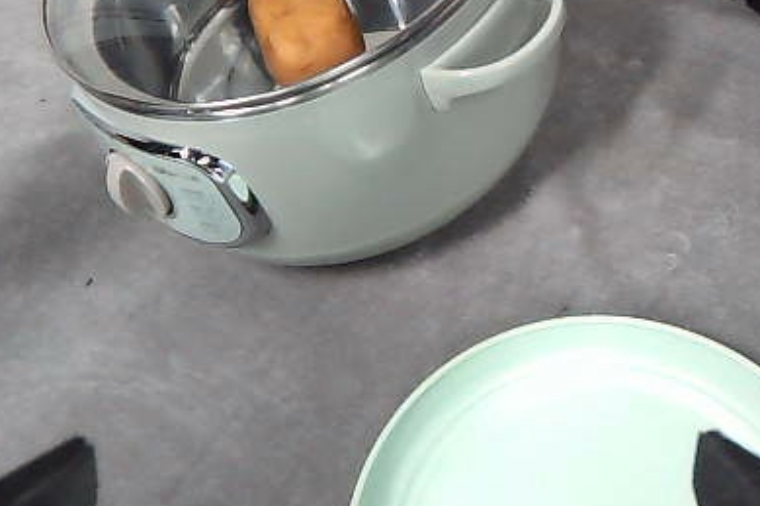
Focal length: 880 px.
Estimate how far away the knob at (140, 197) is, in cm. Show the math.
Actual span: about 3.5 cm
Endpoints: (107, 164), (161, 218)
Apparent span = sqrt((161 - 107)^2 + (218 - 164)^2) = 76 px
Depth = focal length * actual span / apparent span = 880 * 3.5 / 76 = 40.5 cm
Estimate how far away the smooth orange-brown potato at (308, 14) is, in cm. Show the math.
Actual span: about 4.7 cm
Endpoints: (258, 36), (343, 0)
Apparent span = sqrt((343 - 258)^2 + (36 - 0)^2) = 92 px
Depth = focal length * actual span / apparent span = 880 * 4.7 / 92 = 45.0 cm
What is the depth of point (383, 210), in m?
0.414
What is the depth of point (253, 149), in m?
0.375
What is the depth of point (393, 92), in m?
0.368
